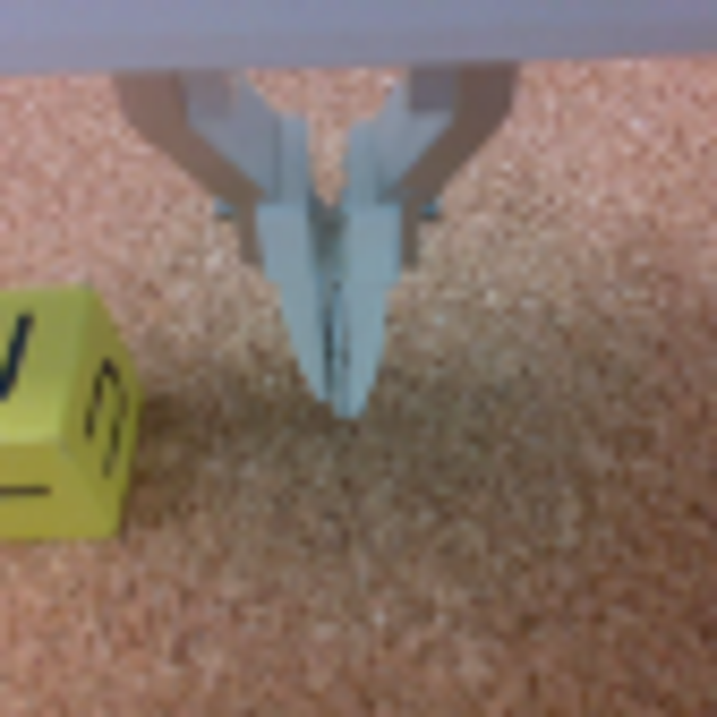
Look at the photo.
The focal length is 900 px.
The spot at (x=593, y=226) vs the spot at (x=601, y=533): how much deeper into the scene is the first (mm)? 51 mm
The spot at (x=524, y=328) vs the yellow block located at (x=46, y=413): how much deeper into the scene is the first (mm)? 49 mm
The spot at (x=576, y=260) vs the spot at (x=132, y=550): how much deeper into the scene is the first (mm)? 40 mm
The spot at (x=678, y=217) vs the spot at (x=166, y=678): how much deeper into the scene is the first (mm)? 62 mm
